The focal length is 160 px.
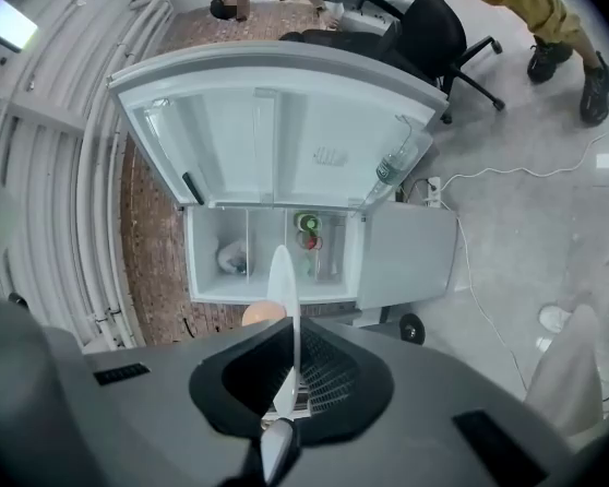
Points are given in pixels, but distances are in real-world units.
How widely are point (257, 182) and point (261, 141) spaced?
0.16 meters

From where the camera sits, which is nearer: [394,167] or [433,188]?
[394,167]

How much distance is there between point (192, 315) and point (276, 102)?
1.60 metres

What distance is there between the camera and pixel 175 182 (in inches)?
16.76

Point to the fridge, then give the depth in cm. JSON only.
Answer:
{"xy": [263, 250], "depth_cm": 109.2}

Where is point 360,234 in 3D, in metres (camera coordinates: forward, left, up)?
(0.745, -0.261, 0.043)

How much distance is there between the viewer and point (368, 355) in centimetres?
6.5

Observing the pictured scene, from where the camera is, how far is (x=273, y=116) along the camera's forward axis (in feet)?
0.93

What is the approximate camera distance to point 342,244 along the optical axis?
0.86 metres

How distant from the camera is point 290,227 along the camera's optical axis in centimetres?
109.0

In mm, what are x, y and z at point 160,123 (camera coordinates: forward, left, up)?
(235, 307, 259)

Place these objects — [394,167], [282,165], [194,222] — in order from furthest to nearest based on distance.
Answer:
[194,222] > [282,165] > [394,167]

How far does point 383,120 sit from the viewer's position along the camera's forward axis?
0.30 metres

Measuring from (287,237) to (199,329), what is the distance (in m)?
1.17

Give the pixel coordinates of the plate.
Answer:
(284, 282)

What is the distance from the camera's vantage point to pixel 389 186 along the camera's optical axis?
417mm

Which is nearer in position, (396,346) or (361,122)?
(396,346)

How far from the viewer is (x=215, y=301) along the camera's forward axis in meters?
0.68

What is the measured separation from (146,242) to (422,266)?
1.97 m

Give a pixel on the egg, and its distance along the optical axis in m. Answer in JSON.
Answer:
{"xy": [261, 315], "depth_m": 0.129}
